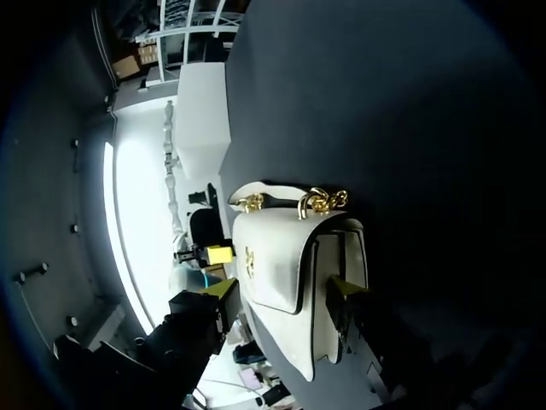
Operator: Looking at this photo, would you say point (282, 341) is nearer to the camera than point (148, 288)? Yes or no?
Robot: Yes.
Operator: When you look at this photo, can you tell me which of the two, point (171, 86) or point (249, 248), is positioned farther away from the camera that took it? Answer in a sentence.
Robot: Point (171, 86) is deeper.
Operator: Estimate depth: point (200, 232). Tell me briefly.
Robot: Approximately 342 millimeters.
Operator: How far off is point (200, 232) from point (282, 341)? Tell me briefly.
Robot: About 277 millimeters.
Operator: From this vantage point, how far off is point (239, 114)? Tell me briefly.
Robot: Somewhere near 331 millimeters.
